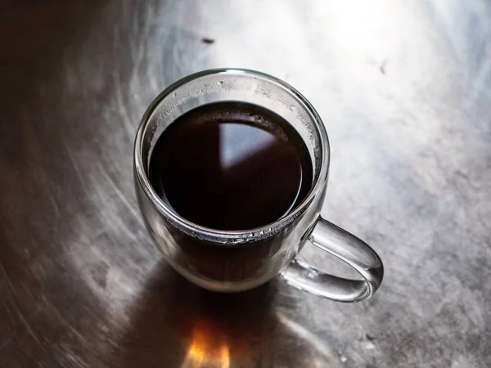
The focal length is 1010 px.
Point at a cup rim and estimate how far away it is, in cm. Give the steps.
Position in the image: (215, 231)
Edges: (135, 168), (328, 163)
Span in pixels = √((328 − 135)² + (168 − 163)²) = 193 px
True span ≈ 8.1 cm
Distance = focal length × true span / span in pixels = 1010 × 8.1 / 193 = 42.4 cm
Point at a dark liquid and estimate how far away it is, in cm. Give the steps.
Position in the image: (231, 167)
Edges: (150, 162), (310, 170)
Span in pixels = √((310 − 150)² + (170 − 162)²) = 160 px
True span ≈ 7.3 cm
Distance = focal length × true span / span in pixels = 1010 × 7.3 / 160 = 46.1 cm
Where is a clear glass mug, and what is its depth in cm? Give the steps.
Position in the image: (271, 238)
Edges: (165, 91), (335, 299)
Span in pixels = √((335 − 165)² + (299 − 91)²) = 269 px
True span ≈ 11.9 cm
Distance = focal length × true span / span in pixels = 1010 × 11.9 / 269 = 44.7 cm
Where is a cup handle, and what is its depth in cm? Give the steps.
Position in the image: (345, 254)
Edges: (294, 259), (383, 273)
Span in pixels = √((383 − 294)² + (273 − 259)²) = 90 px
True span ≈ 4.0 cm
Distance = focal length × true span / span in pixels = 1010 × 4.0 / 90 = 44.9 cm
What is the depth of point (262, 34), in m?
0.576
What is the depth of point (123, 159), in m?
0.527
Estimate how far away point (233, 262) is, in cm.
43.4
